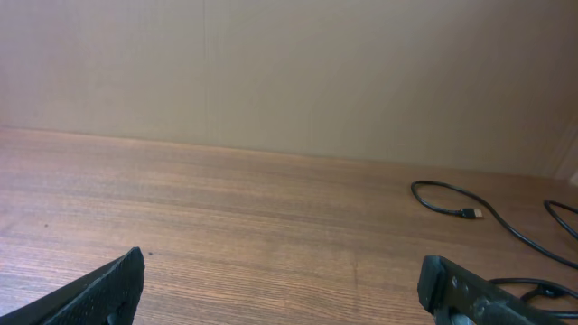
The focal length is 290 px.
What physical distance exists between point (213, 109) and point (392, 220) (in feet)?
1.35

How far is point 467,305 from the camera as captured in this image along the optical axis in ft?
0.24

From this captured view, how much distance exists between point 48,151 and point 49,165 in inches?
2.95

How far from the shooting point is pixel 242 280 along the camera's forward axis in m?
0.32

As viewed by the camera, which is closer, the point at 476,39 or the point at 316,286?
the point at 316,286

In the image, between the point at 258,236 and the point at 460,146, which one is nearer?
the point at 258,236

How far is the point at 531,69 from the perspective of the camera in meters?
0.53

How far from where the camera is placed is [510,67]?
0.53 meters

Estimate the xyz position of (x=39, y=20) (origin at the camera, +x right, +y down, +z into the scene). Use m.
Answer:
(-0.487, -0.280, 0.573)

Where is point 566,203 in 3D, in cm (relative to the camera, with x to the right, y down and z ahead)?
(50.1, 7.5, 51.9)

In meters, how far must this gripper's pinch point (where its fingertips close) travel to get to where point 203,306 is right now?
0.24

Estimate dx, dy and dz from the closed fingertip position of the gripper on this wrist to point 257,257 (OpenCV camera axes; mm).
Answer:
(-34, 82, 260)

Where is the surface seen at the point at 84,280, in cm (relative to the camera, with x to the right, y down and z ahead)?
(-5.0, 2.9, 7.2)

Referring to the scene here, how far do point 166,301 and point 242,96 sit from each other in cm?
41.6

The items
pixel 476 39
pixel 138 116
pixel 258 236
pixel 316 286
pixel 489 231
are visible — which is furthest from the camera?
pixel 138 116

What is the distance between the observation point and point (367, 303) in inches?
11.98

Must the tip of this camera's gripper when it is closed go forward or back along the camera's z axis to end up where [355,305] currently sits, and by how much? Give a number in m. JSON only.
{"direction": "forward", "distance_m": 0.206}

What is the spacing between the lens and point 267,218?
0.43 meters

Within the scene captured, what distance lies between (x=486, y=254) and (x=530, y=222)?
0.14 metres

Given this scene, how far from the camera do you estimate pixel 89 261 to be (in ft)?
1.09

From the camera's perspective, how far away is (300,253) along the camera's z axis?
36.6 centimetres

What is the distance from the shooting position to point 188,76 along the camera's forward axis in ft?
1.95

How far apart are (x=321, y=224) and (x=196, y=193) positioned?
0.21 metres

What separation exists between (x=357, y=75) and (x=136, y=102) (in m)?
0.47

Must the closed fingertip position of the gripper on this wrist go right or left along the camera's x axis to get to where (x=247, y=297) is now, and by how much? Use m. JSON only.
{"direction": "left", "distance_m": 0.040}

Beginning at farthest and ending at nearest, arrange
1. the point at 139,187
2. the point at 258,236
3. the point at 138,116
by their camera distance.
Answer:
the point at 138,116
the point at 139,187
the point at 258,236
